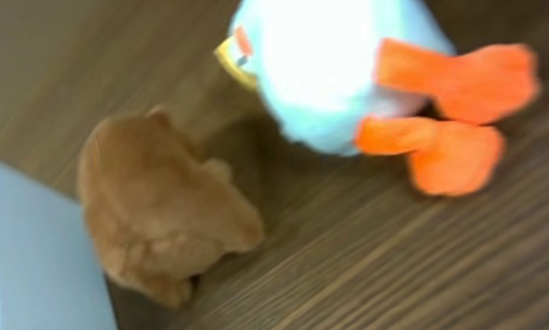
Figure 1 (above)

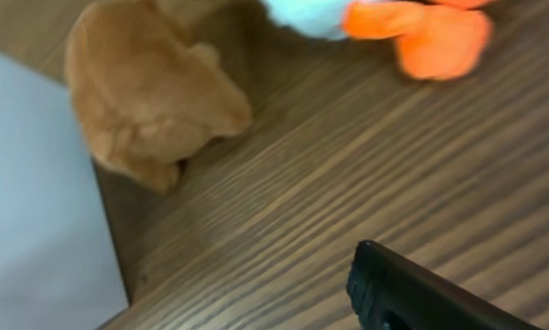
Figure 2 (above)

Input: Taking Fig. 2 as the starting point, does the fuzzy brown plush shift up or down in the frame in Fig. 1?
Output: Down
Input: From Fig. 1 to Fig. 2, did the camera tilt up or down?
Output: Down
